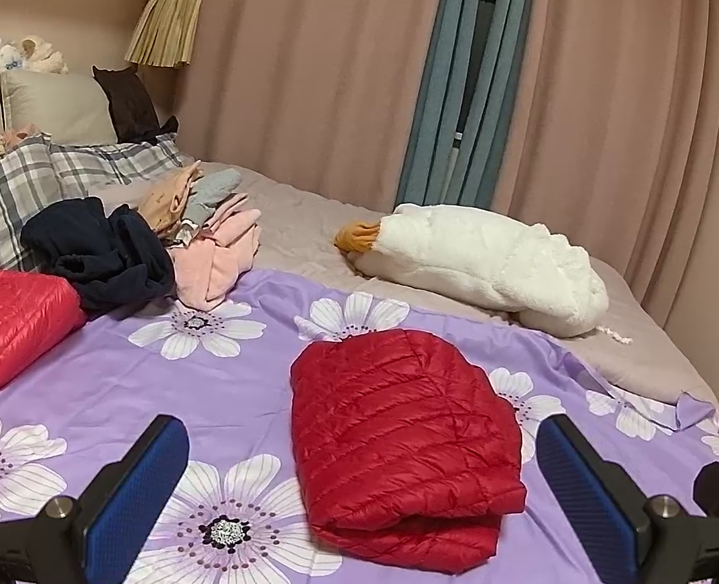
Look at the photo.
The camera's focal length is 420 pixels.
Could you estimate how far the spot at (434, 125) is from the camera? Say it as you would aloud.
Answer:
one hundred thirty-seven centimetres
Can you tell how far the spot at (73, 319) is from the camera? Say it as you would aloud.
Answer:
fifty-four centimetres
How far into the scene is the spot at (56, 283), counting from the camera? Say it as you would aloud.
Answer:
fifty-one centimetres
What's the camera's distance to the spot at (240, 495)? Say it as you would aloud.
Answer:
forty centimetres
